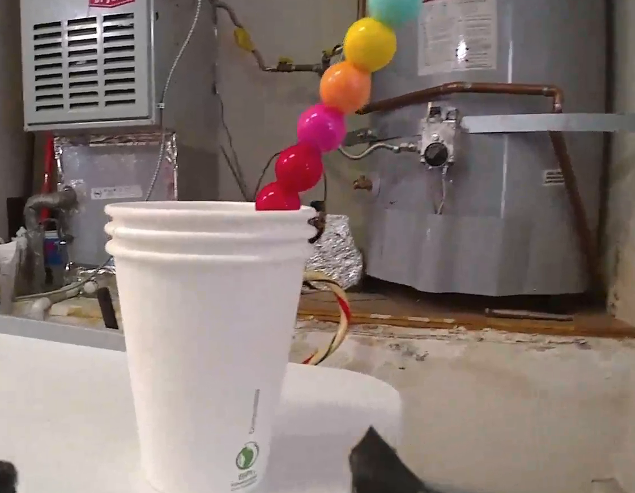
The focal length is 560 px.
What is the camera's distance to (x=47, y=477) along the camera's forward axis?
0.22 meters

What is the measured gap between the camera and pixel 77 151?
58.22 inches

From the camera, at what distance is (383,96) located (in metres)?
1.55

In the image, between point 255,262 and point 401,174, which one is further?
point 401,174

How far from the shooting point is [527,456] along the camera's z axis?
134.0 centimetres

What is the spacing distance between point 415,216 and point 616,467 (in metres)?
0.77

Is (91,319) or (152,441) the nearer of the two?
(152,441)

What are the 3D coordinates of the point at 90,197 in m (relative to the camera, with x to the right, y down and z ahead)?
(-0.622, -0.157, 1.493)

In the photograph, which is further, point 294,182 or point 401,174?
point 401,174

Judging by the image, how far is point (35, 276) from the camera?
1.47 m

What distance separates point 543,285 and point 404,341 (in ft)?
1.23

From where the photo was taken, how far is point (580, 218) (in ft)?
4.71

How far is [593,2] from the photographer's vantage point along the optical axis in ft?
4.72

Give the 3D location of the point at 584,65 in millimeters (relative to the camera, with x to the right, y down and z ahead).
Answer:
(653, -440, 1432)

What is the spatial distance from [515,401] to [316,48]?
1.31 metres

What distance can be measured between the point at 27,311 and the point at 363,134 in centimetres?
104.1

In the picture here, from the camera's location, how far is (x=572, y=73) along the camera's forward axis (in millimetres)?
1418
